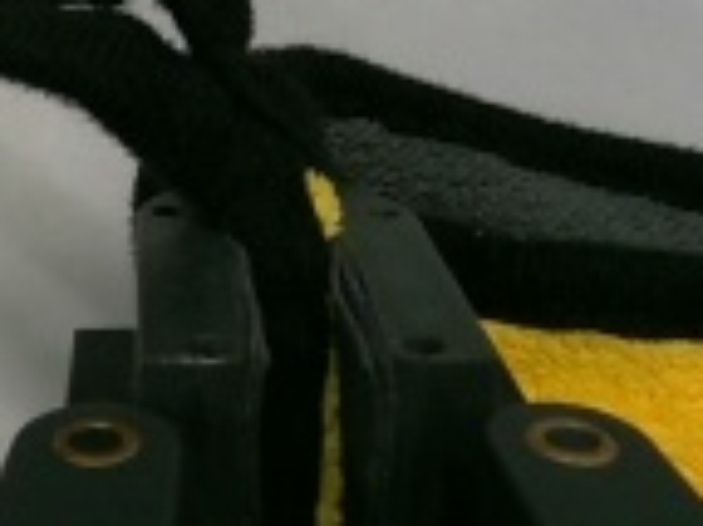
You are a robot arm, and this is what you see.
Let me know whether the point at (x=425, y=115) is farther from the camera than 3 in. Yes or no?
Yes.

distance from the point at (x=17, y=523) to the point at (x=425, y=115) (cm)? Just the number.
9.6

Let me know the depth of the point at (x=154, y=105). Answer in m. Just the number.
0.090

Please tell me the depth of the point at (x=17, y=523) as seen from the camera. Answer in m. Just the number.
0.060

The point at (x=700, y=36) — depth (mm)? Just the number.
165

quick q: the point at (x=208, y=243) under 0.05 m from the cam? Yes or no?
No.

